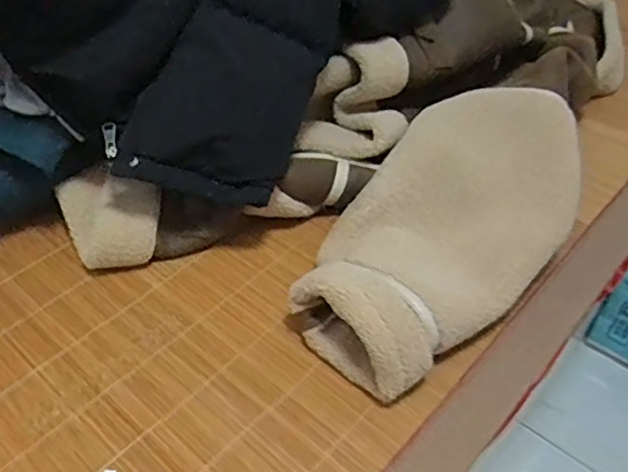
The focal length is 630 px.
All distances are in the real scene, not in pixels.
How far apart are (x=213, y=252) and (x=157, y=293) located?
0.250 feet

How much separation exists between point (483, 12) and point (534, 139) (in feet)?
0.72

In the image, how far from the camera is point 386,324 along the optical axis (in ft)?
1.67

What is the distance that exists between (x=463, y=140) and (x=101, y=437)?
45.4 cm

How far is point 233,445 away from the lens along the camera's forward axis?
498mm

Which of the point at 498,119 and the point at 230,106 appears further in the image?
the point at 498,119

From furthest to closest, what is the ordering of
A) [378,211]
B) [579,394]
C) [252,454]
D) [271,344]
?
1. [579,394]
2. [378,211]
3. [271,344]
4. [252,454]

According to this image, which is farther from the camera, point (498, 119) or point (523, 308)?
point (498, 119)

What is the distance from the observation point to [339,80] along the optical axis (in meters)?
0.71

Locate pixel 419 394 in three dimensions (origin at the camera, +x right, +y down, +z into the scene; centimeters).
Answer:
(8.5, 13.1, 53.7)

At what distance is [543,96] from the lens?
694 millimetres

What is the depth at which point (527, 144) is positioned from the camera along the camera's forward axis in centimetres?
67.4

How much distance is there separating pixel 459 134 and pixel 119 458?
45.5cm

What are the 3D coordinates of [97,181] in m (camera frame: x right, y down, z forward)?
(-0.230, -0.057, 0.649)

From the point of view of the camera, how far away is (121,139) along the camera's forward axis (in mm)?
585

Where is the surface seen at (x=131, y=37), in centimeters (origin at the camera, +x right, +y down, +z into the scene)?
(-17.1, -18.5, 57.2)

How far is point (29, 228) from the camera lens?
2.201ft

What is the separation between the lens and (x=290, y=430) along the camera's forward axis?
0.51 metres

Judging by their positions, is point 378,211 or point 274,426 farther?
point 378,211

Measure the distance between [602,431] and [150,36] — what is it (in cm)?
93.9

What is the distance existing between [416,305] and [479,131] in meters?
0.24

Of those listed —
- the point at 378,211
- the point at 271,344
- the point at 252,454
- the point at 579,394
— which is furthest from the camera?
the point at 579,394

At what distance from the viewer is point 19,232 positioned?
0.67 m
